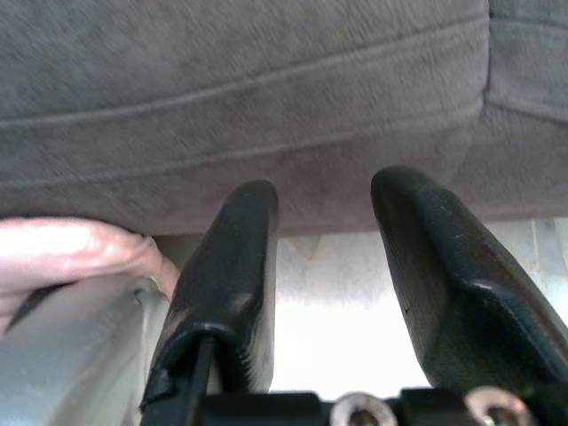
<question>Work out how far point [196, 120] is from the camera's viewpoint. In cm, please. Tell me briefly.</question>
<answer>17.4 cm or so.</answer>
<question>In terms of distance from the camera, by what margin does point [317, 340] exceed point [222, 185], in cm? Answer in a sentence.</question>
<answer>I'd say 28.7 cm.</answer>
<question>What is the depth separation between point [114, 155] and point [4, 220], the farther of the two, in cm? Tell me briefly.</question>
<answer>By about 3.1 cm.</answer>
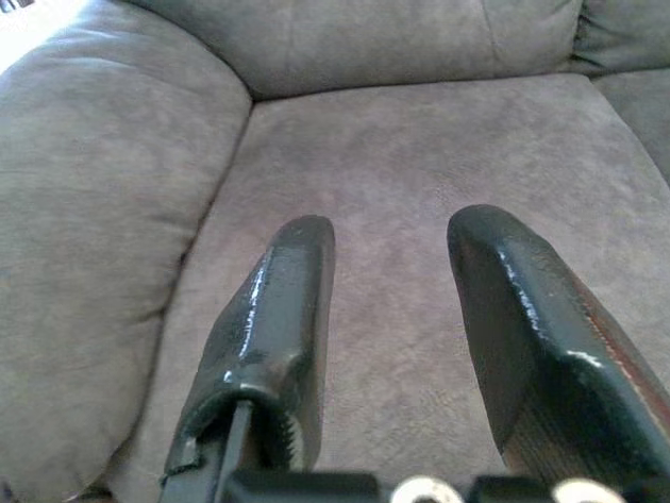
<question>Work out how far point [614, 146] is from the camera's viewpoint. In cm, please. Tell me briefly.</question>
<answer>45.4 cm or so.</answer>
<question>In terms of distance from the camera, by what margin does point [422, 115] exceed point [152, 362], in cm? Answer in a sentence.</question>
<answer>I'd say 15.1 cm.</answer>
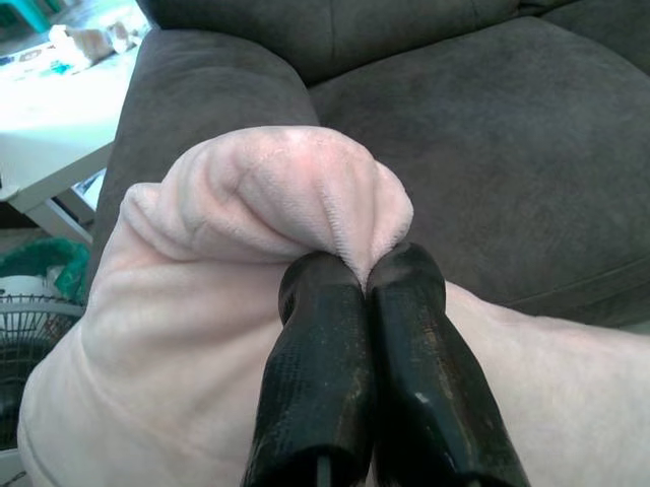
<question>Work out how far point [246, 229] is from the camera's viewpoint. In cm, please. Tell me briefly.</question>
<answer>9.7 cm or so.</answer>
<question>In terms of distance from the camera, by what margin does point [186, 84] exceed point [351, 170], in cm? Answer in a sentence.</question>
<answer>I'd say 45.6 cm.</answer>
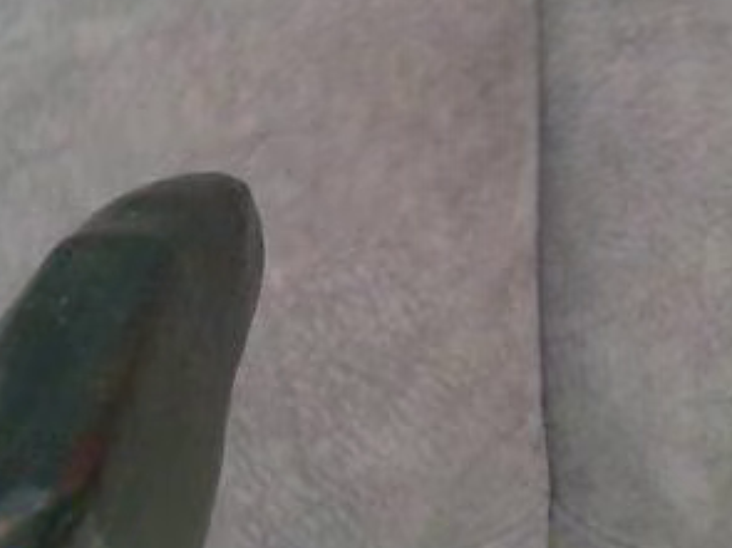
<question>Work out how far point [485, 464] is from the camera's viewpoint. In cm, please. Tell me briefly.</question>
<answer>28.5 cm or so.</answer>
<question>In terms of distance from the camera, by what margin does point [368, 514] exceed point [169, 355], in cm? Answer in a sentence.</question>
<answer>I'd say 21.5 cm.</answer>
